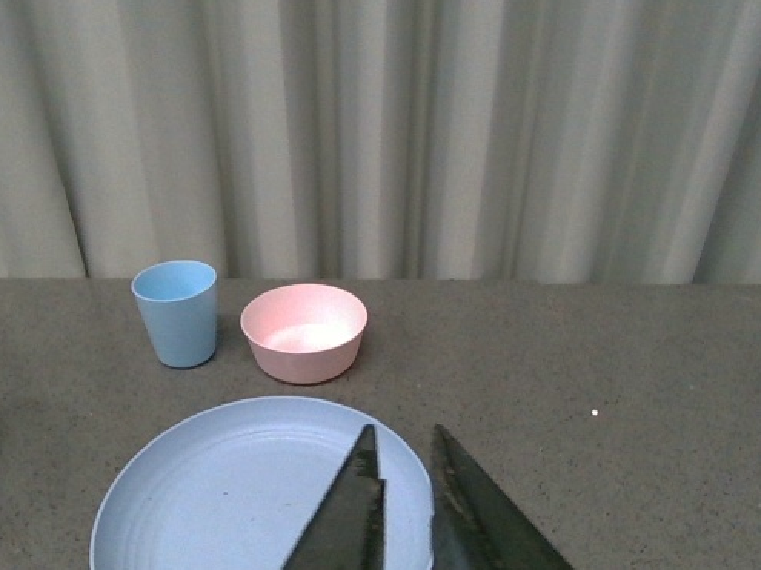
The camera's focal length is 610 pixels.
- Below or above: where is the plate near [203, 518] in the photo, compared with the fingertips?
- Below
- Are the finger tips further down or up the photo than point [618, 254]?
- Down
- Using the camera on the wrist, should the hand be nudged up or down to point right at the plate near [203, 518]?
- Down
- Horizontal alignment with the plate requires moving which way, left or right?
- Left
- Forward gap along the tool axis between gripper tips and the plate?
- 21.2 centimeters
